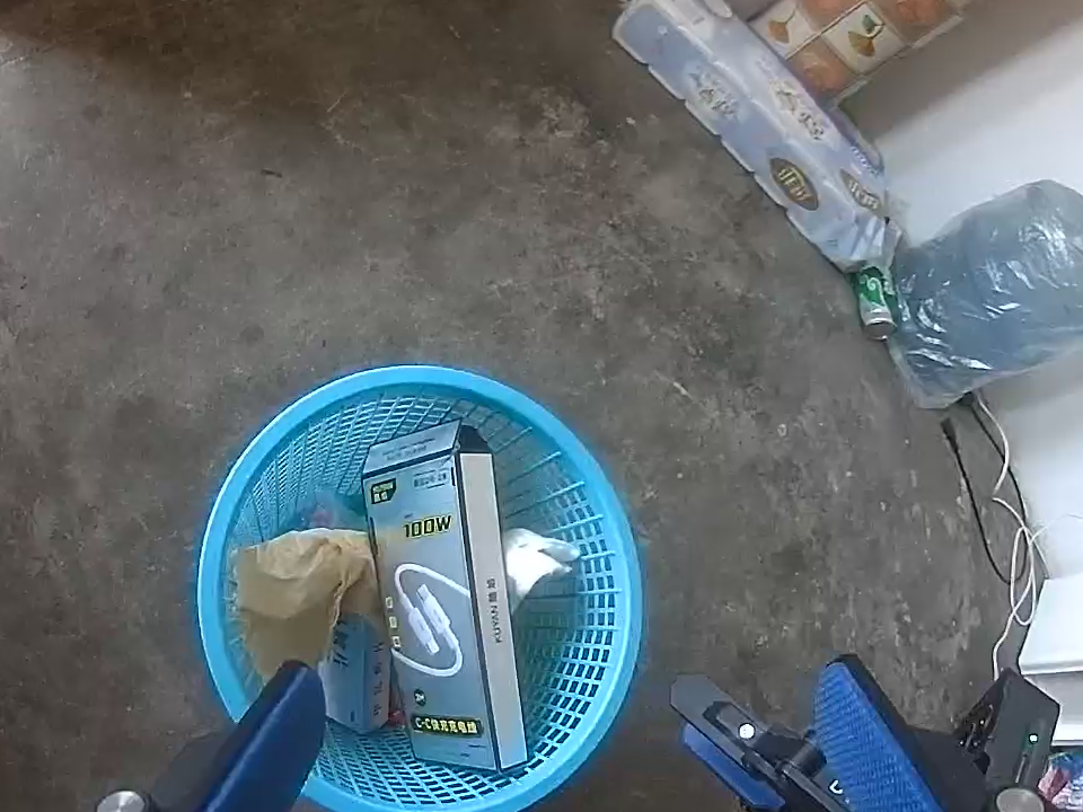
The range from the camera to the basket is 43.4 centimeters.
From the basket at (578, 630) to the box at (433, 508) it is 12.2 centimeters.
